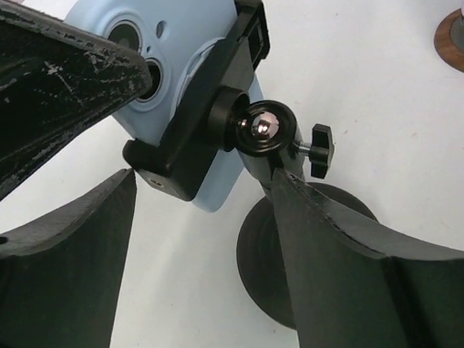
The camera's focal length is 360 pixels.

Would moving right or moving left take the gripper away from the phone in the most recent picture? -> right
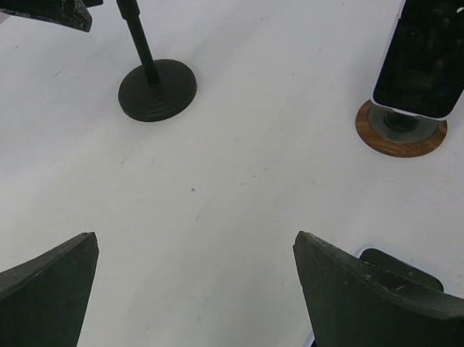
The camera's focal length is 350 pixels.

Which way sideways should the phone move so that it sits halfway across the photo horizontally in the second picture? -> left
